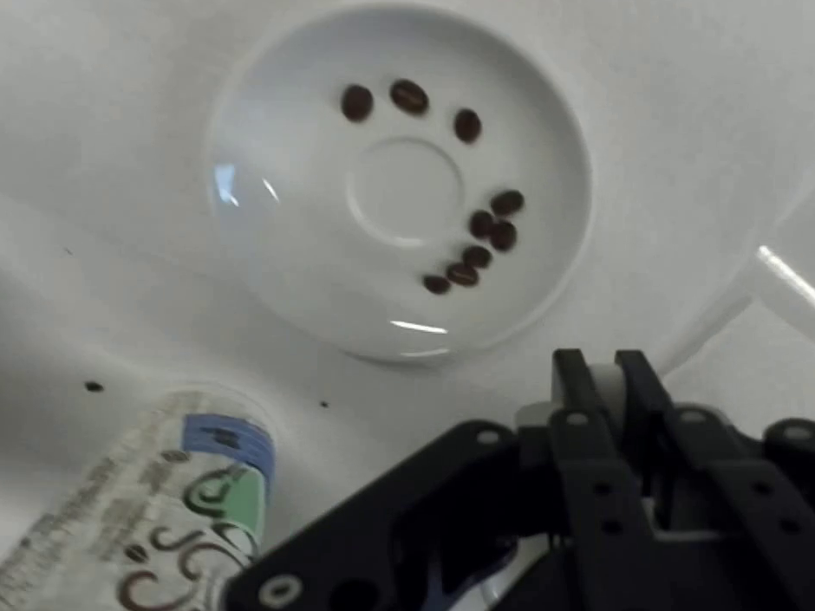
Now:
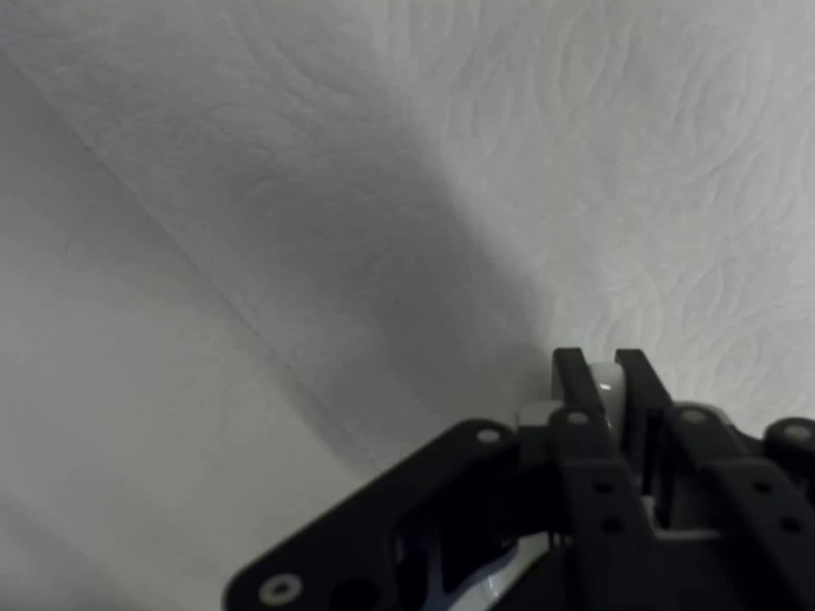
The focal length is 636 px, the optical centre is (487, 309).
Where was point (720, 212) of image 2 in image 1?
out of view
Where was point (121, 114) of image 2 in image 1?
hidden
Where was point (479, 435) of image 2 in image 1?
on the gripper
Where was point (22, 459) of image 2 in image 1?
out of view
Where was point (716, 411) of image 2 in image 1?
on the gripper
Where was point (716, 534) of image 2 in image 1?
on the gripper
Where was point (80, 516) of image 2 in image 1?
out of view
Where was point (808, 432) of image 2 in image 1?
on the gripper
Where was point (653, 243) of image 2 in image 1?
out of view
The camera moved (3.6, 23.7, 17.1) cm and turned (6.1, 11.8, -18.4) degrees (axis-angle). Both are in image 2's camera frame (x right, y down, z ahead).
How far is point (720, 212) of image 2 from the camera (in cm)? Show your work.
In image 1: out of view, so can't triangulate
Depth by eye ≈ 17.6 cm
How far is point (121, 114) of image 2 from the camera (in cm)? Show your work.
In image 1: hidden, so can't triangulate
Depth by eye ≈ 15.9 cm
